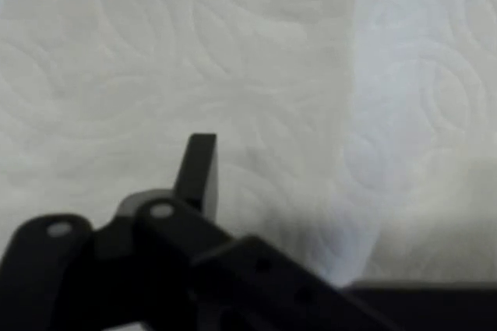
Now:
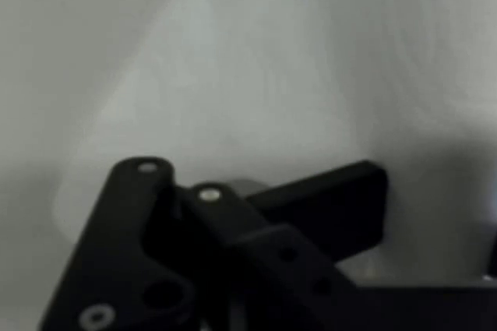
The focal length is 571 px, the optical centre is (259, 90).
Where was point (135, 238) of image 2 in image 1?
on the gripper
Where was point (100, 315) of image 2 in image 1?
on the gripper
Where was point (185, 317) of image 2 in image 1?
on the gripper
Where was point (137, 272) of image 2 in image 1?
on the gripper
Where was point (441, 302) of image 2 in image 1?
on the gripper
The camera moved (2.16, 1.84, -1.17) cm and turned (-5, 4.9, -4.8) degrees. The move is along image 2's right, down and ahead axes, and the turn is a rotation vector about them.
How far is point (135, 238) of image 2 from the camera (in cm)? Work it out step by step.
Same point in image 1: it moves with the camera, so can't triangulate
Estimated depth ~ 10.2 cm
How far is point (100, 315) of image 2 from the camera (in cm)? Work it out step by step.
Same point in image 1: it moves with the camera, so can't triangulate
Estimated depth ~ 8.4 cm
